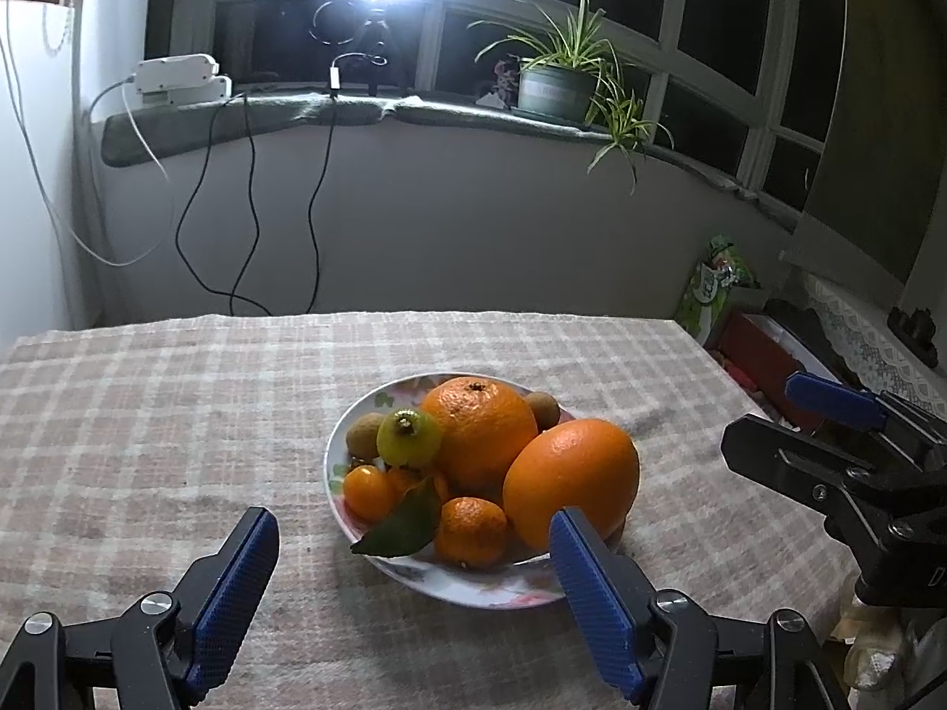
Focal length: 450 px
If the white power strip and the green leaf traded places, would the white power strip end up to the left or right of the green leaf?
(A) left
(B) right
(B)
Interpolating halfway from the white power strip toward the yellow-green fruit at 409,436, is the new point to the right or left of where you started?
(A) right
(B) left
(A)
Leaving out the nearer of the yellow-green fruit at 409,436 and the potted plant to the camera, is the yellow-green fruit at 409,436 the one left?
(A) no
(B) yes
(A)
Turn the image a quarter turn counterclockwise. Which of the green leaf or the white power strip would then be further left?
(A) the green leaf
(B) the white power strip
(B)
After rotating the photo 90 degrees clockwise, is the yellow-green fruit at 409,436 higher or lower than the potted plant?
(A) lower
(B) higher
(B)
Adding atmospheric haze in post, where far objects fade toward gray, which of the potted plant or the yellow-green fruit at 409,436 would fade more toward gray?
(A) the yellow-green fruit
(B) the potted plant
(B)
